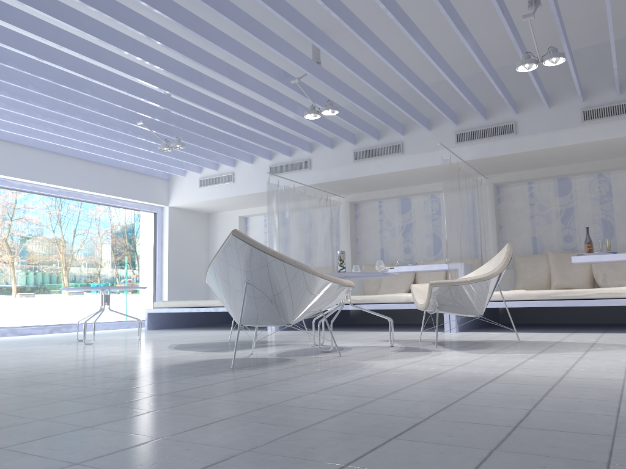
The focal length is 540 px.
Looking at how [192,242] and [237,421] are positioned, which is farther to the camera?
[192,242]

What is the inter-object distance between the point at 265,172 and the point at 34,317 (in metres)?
4.49

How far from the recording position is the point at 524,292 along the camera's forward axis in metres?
5.17

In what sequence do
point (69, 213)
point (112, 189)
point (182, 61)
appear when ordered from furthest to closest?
point (69, 213) → point (112, 189) → point (182, 61)

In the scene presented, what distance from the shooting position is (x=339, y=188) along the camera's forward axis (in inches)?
316

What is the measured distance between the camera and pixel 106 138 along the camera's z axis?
6837 mm

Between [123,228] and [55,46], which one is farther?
[123,228]

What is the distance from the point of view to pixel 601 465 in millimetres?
1092

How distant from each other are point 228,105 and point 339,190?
8.25 ft

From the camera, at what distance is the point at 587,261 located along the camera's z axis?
5.61 meters

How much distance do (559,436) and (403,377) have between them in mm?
1096

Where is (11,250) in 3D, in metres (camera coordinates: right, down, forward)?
(-4.77, 0.25, 8.57)

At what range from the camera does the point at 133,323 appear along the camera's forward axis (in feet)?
27.8

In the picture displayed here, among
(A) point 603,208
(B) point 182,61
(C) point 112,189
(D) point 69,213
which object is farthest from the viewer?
(D) point 69,213

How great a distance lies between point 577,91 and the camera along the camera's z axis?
565cm

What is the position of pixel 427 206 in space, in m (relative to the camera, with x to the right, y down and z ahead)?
(1.70, -0.41, 8.04)

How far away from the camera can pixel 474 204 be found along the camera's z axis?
22.1 feet

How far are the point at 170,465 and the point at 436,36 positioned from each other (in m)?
5.45

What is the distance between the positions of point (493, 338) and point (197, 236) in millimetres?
6308

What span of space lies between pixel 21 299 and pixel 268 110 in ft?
17.6

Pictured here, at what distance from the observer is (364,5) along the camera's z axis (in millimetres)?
5062

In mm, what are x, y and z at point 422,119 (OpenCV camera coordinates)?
(1346, -1413, 6649)

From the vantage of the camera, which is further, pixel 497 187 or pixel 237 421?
pixel 497 187
